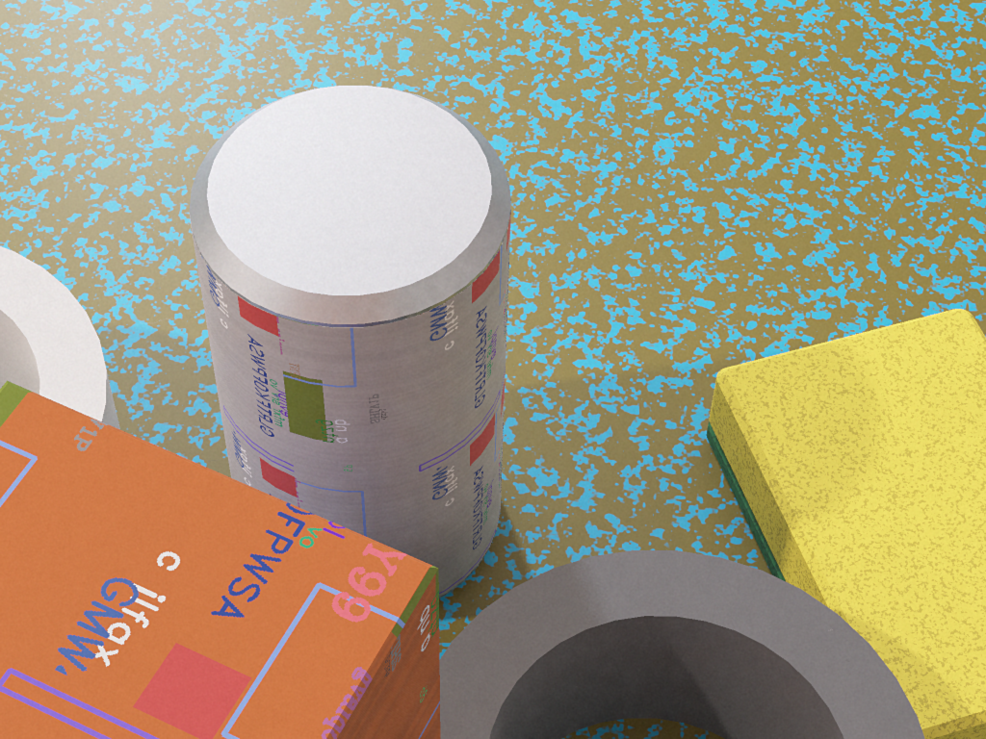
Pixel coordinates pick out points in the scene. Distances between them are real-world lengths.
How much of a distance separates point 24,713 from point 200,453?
0.968 ft

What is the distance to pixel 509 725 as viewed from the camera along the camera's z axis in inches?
16.84

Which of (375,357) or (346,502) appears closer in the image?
(375,357)

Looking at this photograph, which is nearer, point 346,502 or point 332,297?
point 332,297

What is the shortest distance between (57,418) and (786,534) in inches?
10.41

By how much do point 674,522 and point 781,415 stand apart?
40mm

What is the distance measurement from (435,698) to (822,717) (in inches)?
7.37

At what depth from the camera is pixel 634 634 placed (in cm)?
43.2

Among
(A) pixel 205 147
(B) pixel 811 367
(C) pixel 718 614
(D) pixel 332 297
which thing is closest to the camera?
(D) pixel 332 297

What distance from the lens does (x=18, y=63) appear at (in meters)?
0.59

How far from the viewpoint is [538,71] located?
0.59 metres

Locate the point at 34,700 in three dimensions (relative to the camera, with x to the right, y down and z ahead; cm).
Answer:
(-5.0, 3.6, 21.5)

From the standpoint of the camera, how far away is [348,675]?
21.8cm

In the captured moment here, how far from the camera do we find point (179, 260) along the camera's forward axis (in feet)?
1.80

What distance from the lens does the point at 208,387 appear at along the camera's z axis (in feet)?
1.71

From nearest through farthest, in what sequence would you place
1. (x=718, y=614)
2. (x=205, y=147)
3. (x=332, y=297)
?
(x=332, y=297) < (x=718, y=614) < (x=205, y=147)

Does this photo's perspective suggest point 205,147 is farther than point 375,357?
Yes

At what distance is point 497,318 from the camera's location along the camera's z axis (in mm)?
416

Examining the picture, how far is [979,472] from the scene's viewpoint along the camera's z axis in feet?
1.56

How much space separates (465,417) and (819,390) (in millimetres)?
108

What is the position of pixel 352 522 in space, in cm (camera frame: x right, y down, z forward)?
(-3.1, 3.4, 44.1)

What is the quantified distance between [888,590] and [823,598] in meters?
0.01

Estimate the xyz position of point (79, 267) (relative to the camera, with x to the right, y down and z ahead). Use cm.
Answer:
(-11.5, -2.8, 54.5)
